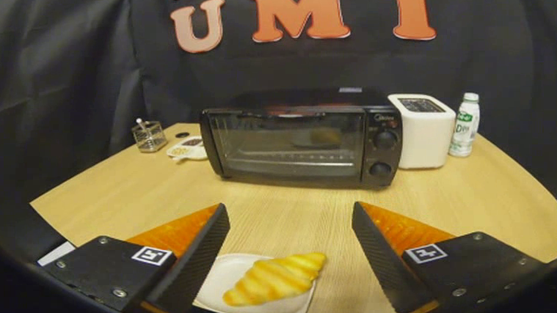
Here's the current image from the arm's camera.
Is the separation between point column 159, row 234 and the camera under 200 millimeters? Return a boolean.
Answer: true
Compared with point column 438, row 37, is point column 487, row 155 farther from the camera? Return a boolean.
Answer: false
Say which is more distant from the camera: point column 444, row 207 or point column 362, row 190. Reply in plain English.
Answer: The farther one is point column 362, row 190.
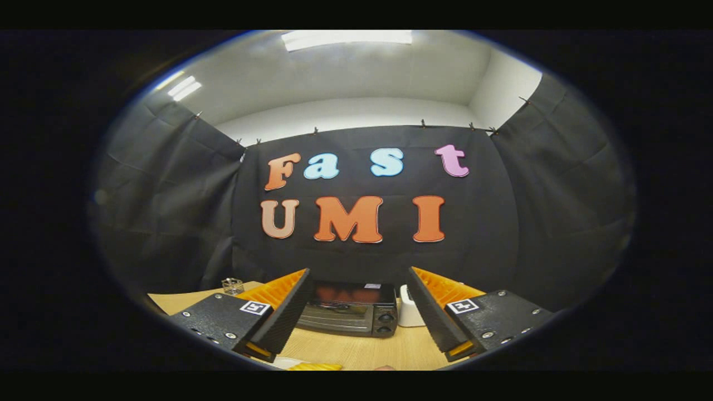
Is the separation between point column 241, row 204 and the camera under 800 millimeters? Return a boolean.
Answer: false
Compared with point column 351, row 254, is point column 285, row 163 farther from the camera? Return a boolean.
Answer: true
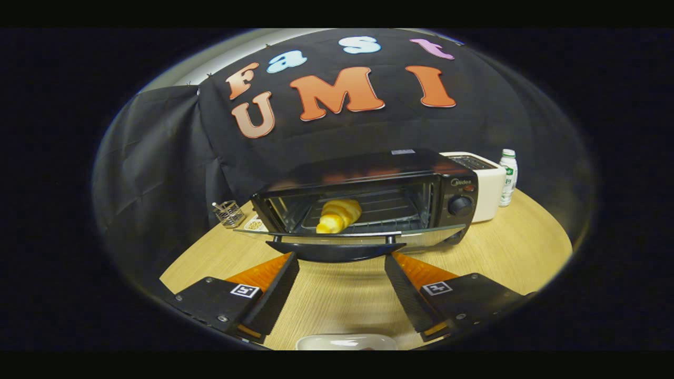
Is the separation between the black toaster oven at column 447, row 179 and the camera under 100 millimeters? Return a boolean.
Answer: false
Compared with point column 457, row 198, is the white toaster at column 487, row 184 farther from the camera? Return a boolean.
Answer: true
